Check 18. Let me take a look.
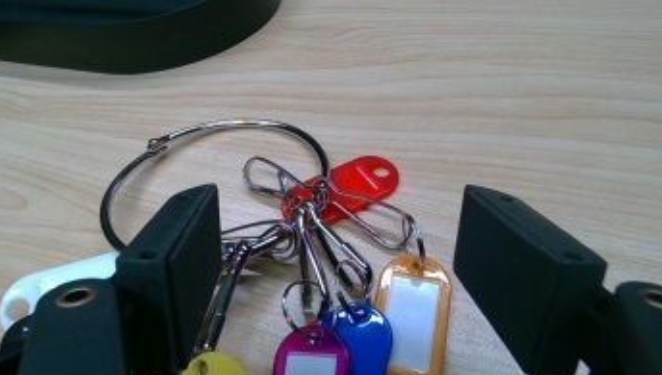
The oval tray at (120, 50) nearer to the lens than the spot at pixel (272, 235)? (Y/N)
N

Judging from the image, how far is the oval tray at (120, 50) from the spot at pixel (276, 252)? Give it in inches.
~6.3 inches

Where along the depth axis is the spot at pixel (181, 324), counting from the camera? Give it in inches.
~2.7 inches

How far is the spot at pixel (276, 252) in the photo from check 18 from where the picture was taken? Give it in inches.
~5.3 inches

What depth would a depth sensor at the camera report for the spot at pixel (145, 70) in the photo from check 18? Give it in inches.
~9.1 inches

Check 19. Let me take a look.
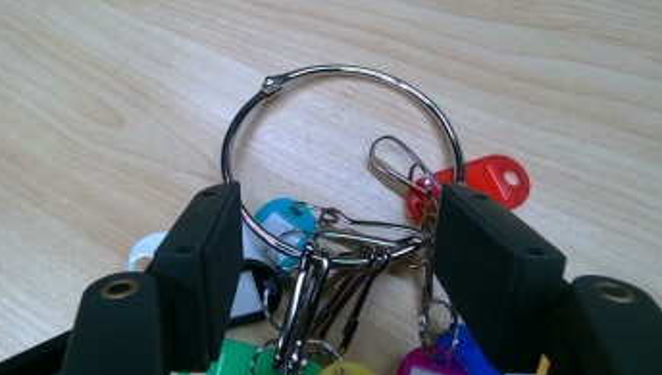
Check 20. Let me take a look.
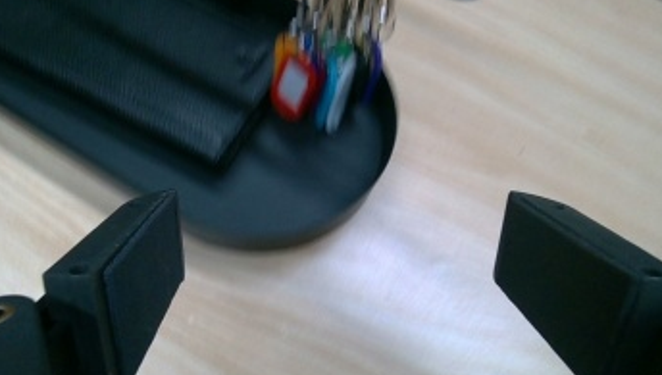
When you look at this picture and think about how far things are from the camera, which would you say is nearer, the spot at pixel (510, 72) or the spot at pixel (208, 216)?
The spot at pixel (208, 216)

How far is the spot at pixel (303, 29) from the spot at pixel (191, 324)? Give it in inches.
~6.3 inches

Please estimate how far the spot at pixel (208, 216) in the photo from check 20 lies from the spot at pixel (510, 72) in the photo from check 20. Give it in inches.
~9.0 inches

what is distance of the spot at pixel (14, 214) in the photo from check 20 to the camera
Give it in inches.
~8.0 inches

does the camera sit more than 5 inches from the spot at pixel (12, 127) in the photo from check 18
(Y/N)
Y

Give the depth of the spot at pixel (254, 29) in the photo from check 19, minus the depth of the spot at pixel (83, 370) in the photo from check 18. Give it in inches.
5.3 inches

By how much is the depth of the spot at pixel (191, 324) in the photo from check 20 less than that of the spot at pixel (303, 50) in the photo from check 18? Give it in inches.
1.4 inches

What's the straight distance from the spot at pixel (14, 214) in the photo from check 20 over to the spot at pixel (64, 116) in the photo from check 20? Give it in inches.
~2.4 inches

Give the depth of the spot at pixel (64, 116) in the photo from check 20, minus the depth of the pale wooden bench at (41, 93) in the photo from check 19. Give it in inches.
2.7 inches

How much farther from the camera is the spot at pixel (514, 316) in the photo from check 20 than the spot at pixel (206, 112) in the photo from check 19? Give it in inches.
2.4 inches

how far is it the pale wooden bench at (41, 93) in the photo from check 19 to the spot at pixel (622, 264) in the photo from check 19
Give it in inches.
~9.1 inches

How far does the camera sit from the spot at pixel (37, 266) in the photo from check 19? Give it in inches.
~5.4 inches

